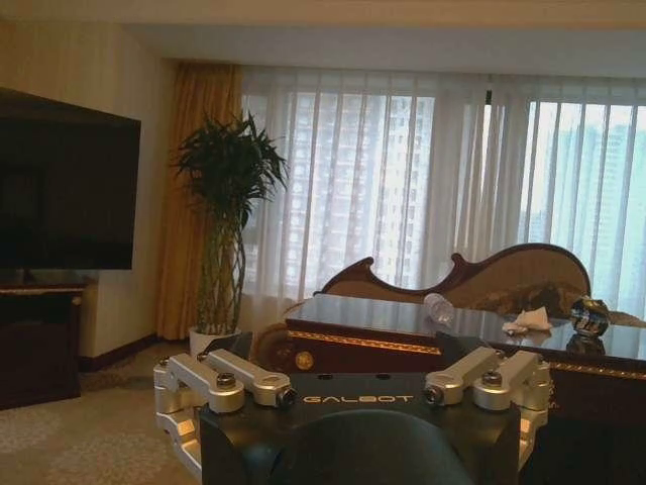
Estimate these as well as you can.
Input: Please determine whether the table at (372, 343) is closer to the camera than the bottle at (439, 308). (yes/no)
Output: Yes.
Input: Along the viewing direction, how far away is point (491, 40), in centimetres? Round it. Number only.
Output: 222
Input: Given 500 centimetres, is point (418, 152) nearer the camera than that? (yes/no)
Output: Yes.
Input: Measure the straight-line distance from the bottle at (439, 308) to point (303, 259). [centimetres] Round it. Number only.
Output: 212
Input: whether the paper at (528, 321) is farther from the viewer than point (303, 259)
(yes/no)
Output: No.
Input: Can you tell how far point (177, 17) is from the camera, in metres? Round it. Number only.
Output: 2.32
